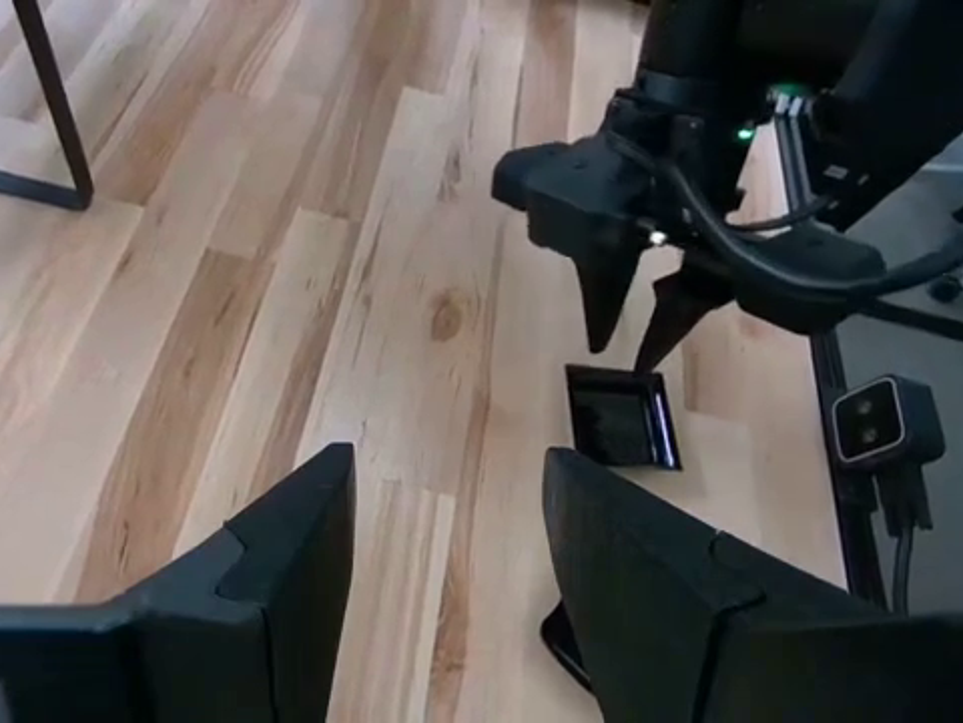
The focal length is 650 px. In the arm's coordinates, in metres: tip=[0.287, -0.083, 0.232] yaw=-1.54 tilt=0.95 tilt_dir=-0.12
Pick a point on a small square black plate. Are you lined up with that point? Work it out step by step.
Small square black plate: at (622, 420)
Where the gripper would land if lowered vertically: (321, 681)
Gap right in the image ≈ 0.166 m
Gap up in the image ≈ 0.142 m
Image right, in the arm's axes = (cos(yaw), sin(yaw)) = (cos(-1.54), sin(-1.54)) = (0.031, -1.000)
Image up, in the arm's axes = (-sin(yaw), cos(yaw)) = (1.000, 0.031)
Move = gap right × image right + gap up × image up = 0.166 × (0.031, -1.000) + 0.142 × (1.000, 0.031) = (0.147, -0.162) m
Target = tip + move = (0.287, -0.083) + (0.147, -0.162) = (0.434, -0.245) m
Distance to move = √(0.147² + (-0.162)²) = 0.219 m
Lined up (within 0.02 m)? 0.219 ≥ 0.02, so no
